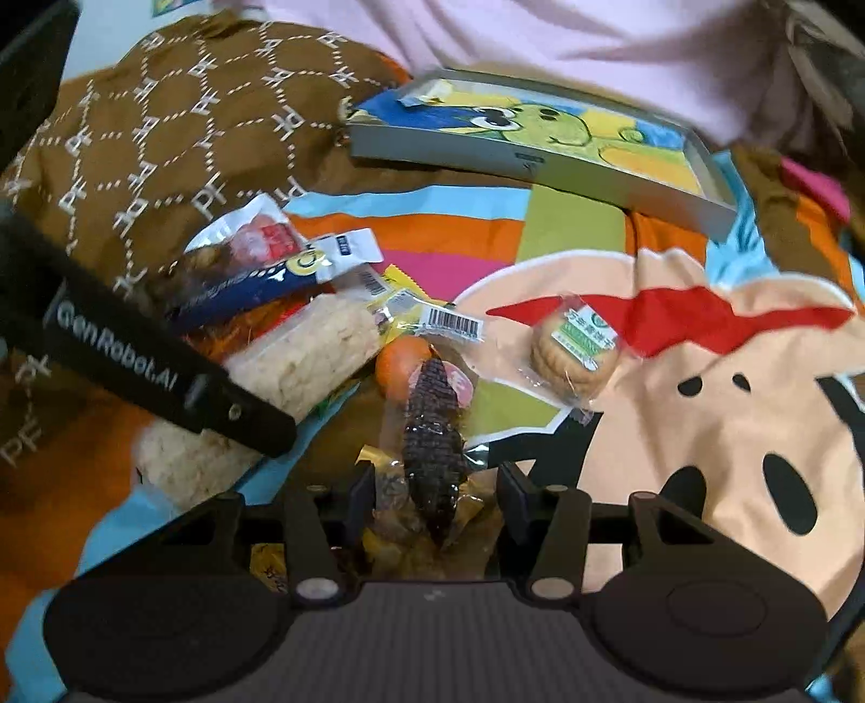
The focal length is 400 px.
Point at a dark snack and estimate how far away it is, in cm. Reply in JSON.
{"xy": [433, 462], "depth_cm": 14.1}
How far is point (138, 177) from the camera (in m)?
0.257
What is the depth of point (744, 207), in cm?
27.9
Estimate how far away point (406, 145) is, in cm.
30.8
